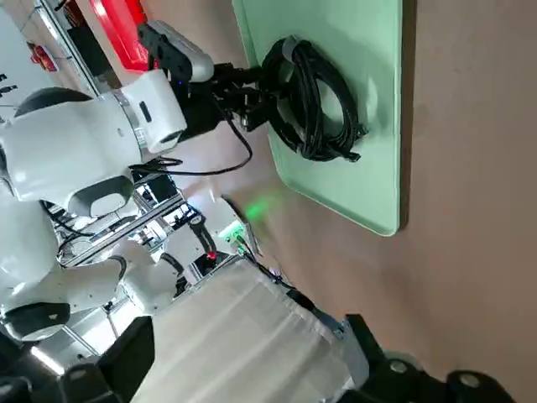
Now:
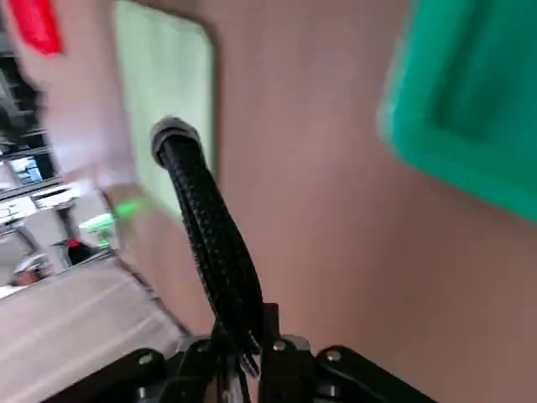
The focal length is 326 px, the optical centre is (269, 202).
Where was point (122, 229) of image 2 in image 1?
[254, 233]
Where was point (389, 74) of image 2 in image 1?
out of view
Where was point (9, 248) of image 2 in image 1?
[159, 270]
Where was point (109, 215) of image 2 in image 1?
[239, 221]
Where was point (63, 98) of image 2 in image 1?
hidden
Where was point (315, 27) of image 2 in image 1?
out of view
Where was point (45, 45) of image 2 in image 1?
[145, 64]
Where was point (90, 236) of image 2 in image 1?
[225, 245]
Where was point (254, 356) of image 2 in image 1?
moved
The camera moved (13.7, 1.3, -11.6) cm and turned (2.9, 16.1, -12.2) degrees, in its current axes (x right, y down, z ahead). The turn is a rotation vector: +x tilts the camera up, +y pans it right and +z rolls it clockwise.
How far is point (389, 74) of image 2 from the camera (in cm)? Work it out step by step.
In image 1: out of view, so can't triangulate
Depth by eye ≈ 26.2 cm
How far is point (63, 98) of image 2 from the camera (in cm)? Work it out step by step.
In image 1: hidden, so can't triangulate
Depth by eye ≈ 101.6 cm
